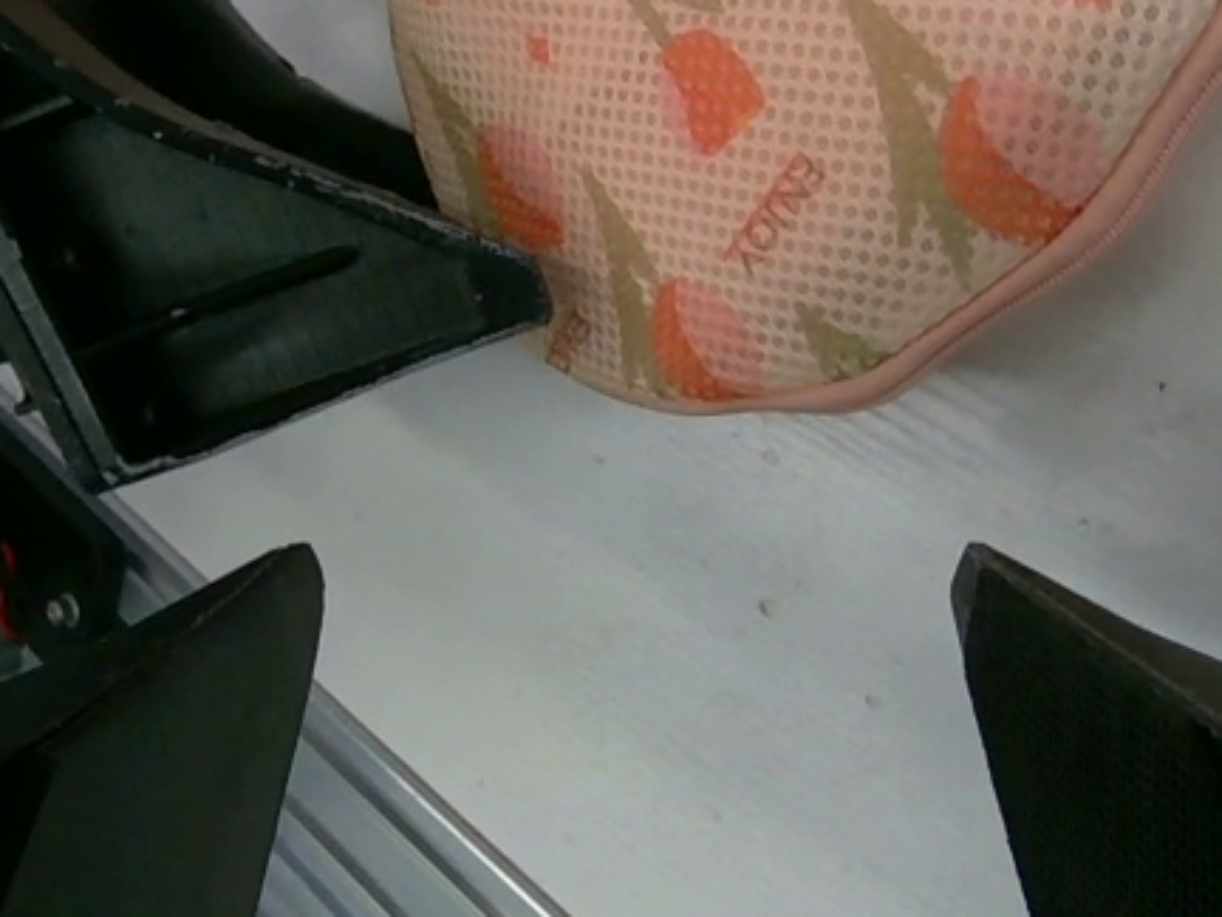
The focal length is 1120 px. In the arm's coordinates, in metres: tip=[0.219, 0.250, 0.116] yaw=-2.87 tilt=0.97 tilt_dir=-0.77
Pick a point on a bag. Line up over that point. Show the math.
Bag: at (807, 24)
Where the gripper would land: (938, 458)
Gap right in the picture: about 0.000 m
Gap up in the picture: about 0.078 m
Picture right, in the arm's axes = (cos(yaw), sin(yaw)) = (cos(-2.87), sin(-2.87)) = (-0.963, -0.268)
Picture up, in the arm's axes = (-sin(yaw), cos(yaw)) = (0.268, -0.963)
Move = gap right * picture right + gap up * picture up = 0.000 * (-0.963, -0.268) + 0.078 * (0.268, -0.963) = (0.021, -0.075) m
Goal = tip + move = (0.219, 0.250) + (0.021, -0.075) = (0.240, 0.175) m
Distance to move = sqrt(0.021^2 + (-0.075)^2) = 0.078 m
Lined up before the move (within 0.02 m)? 0.078 >= 0.02, so no
